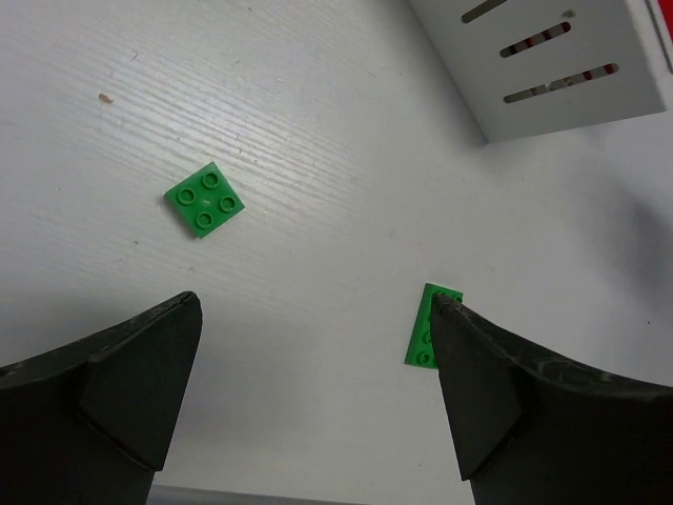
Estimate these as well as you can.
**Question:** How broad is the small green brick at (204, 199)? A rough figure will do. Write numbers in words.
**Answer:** three centimetres

